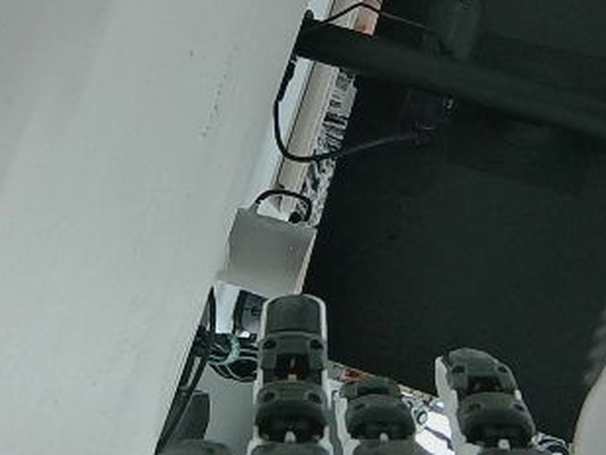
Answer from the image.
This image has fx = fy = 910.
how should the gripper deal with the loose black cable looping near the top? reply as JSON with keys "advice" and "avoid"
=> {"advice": "pinch it gently and move it slowly, leaving slack", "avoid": "yanking it or snagging it on the fingers"}
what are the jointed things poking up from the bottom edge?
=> robot hand fingers
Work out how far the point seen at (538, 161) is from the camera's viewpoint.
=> 78.2 centimeters
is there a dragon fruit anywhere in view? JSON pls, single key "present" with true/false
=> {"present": false}
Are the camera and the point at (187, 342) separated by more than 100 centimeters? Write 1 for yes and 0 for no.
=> 0
